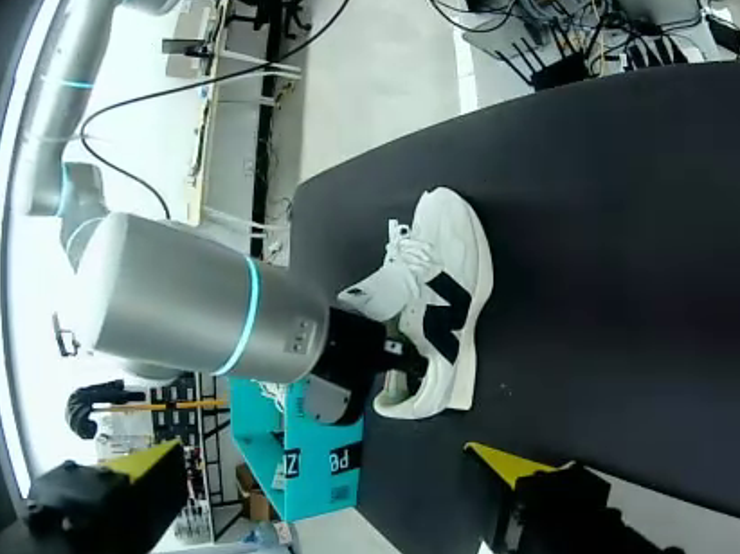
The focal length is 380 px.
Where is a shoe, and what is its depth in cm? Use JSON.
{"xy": [431, 281], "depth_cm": 42.3}
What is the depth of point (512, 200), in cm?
38.6
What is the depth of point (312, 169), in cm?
259.4
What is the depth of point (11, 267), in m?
2.504
